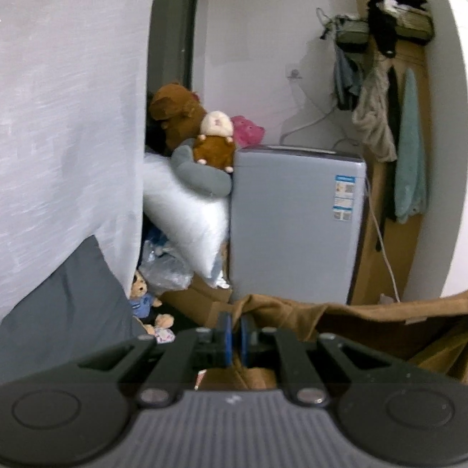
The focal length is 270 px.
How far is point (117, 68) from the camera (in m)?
0.630
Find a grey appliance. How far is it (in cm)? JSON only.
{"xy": [293, 230], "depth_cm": 88.6}
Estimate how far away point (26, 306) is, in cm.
49.4
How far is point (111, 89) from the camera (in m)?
0.645
